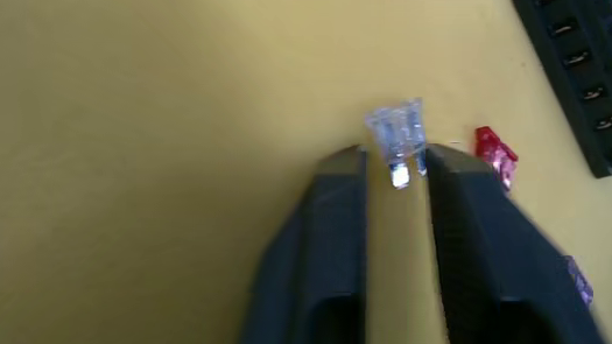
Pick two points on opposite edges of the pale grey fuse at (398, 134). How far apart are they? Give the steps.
True span ≈ 1.7 cm
Edges: (391, 106), (410, 177)
Span in the image = √((410 − 391)² + (177 − 106)²) = 73 px
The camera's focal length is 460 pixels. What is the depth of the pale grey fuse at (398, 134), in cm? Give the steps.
Depth = focal length × true span / span in the image = 460 × 1.7 / 73 = 10.7 cm
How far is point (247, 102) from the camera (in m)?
0.086
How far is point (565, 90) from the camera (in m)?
0.200
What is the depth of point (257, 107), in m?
0.087
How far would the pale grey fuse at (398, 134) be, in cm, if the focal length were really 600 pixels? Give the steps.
Depth = focal length × true span / span in the image = 600 × 1.7 / 73 = 14.0 cm
